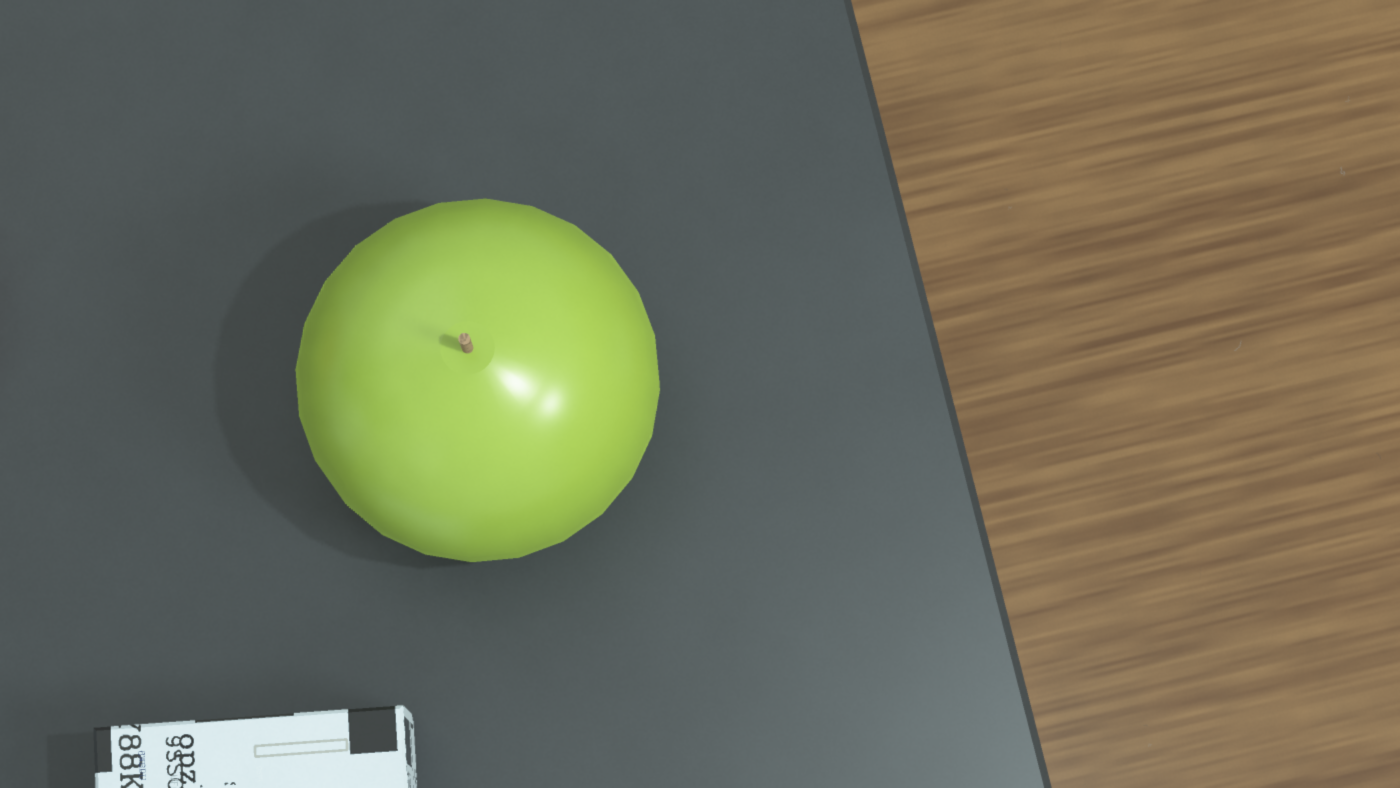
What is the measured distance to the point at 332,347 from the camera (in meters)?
0.735

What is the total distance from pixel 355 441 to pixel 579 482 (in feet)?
0.161

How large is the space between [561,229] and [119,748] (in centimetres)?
15.2

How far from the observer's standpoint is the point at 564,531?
749 millimetres

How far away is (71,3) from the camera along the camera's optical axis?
32.10 inches

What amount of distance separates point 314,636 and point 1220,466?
2.973 feet

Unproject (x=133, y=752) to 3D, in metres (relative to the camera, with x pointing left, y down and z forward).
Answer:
(0.126, 0.080, 0.756)

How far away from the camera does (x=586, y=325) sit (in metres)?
0.732

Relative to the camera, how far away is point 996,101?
65.37 inches

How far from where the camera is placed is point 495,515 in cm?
73.4

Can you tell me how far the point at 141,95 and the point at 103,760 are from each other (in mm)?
162

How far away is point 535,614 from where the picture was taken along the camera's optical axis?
78.9 centimetres

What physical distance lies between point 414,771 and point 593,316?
119 mm

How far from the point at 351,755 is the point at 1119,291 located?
940 mm

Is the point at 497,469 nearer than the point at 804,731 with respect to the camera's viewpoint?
Yes

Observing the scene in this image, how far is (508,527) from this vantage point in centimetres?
73.8

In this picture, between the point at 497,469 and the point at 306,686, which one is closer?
the point at 497,469

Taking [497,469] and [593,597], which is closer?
[497,469]

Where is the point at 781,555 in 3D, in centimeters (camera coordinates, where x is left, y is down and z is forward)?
(-1.9, 3.8, 79.1)

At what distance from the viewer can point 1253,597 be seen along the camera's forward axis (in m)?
1.617

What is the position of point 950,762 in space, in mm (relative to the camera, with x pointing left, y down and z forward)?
(-58, 85, 783)
